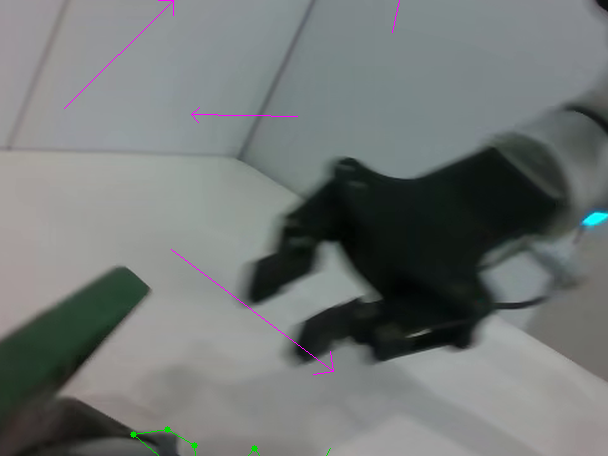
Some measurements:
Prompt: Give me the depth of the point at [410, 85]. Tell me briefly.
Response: Looks like 33.9 in.

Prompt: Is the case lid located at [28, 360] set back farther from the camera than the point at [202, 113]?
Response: nope

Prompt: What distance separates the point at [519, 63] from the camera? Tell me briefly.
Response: The camera is 32.0 in from the point at [519, 63].

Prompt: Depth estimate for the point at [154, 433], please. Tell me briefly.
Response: Around 12.8 in.

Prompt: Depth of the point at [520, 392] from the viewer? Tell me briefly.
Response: Somewhere near 25.3 in.

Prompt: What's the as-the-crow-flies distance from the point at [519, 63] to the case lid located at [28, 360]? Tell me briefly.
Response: It comes to 27.8 in.

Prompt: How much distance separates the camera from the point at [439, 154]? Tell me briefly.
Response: Close to 33.6 in.

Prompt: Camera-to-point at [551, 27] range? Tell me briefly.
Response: I'd estimate 31.4 in.

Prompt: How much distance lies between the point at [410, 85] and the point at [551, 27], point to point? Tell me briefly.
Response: The distance is about 6.3 in.

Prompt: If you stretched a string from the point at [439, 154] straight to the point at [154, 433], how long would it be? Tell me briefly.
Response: Estimated: 23.4 in.

